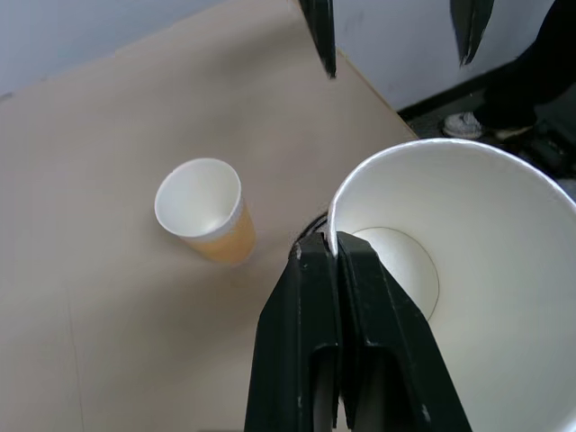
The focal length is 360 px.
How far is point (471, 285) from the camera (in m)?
0.135
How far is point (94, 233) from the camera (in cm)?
38.0
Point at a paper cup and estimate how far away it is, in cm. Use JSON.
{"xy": [199, 204], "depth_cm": 30.0}
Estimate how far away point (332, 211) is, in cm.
8.9
